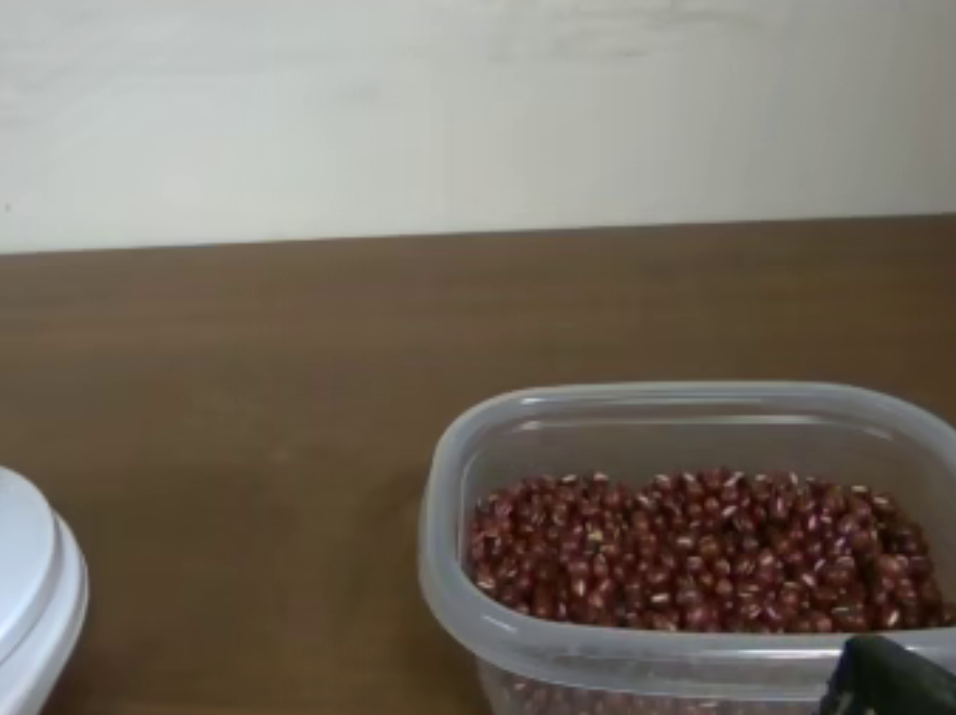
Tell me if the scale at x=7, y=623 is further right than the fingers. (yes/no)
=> no
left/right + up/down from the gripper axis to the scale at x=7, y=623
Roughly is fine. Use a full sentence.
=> The in-plane displacement from the gripper axis to the scale at x=7, y=623 amounts to 0.12 m left and 0.13 m down.
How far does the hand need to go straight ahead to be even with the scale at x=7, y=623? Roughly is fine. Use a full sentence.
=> In the gripper's forward direction, the gap from the tips to the scale at x=7, y=623 measures 0.16 m.
